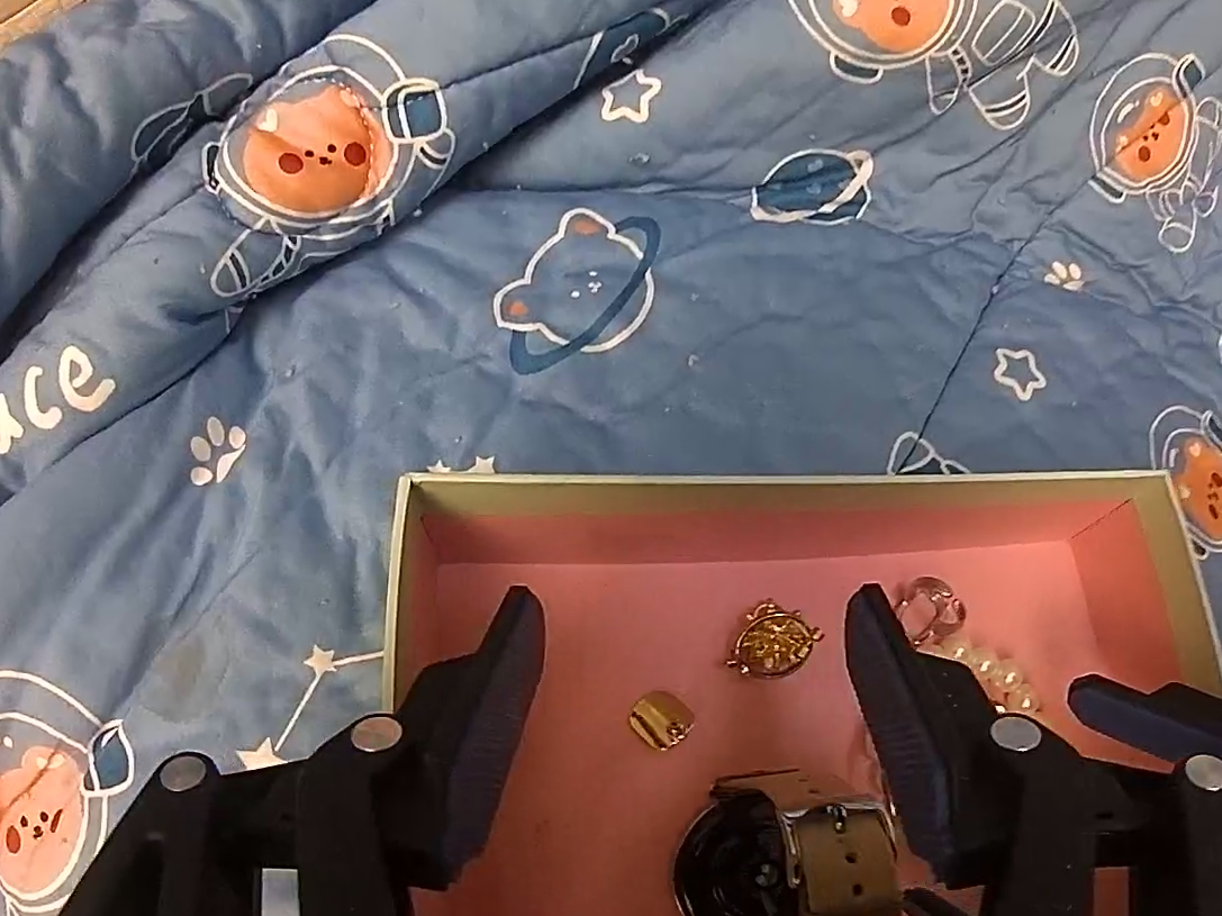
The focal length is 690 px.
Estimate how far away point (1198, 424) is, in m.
0.246
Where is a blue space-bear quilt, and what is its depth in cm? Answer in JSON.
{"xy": [783, 82], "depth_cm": 21.8}
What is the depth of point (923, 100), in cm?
23.0
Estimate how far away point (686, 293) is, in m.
0.218
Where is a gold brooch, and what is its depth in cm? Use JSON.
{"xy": [777, 640], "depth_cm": 16.2}
